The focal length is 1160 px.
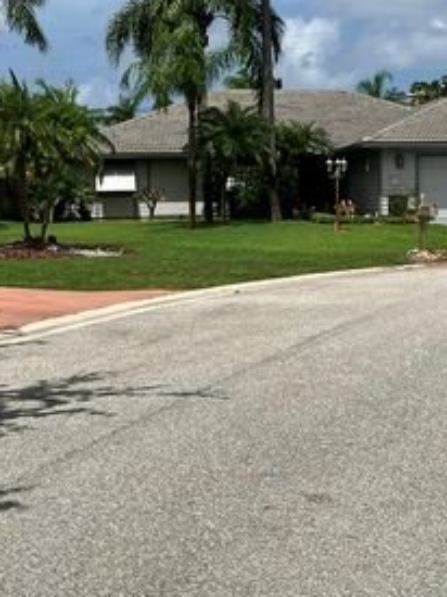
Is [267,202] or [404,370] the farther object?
[267,202]

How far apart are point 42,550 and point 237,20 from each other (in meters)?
32.5

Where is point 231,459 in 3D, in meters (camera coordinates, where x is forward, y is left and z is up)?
(7.02, -0.05, -0.97)

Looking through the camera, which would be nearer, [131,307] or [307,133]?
[131,307]

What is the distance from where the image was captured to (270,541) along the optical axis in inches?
213

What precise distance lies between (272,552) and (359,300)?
36.5 feet

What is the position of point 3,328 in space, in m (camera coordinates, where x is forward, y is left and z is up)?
(13.91, 2.60, -0.36)

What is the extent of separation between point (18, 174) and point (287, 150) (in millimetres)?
15548

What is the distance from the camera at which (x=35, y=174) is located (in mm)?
26685

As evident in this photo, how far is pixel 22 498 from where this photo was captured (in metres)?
6.26

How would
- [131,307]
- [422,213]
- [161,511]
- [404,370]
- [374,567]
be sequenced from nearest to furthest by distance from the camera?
[374,567] < [161,511] < [404,370] < [131,307] < [422,213]

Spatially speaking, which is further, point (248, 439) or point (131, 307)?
point (131, 307)

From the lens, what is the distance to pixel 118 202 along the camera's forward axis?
158ft

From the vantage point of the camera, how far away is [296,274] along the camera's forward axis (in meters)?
21.1

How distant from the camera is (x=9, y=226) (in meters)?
41.2

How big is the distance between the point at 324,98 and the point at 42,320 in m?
38.6

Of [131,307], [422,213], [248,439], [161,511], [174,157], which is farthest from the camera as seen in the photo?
[174,157]

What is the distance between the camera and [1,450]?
745cm

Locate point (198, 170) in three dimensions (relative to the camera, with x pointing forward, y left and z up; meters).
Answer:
(40.25, 0.85, 4.44)

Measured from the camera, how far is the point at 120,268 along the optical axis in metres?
22.2

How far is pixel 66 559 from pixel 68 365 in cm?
580

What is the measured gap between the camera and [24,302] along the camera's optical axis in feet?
55.0

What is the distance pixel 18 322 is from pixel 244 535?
938 cm
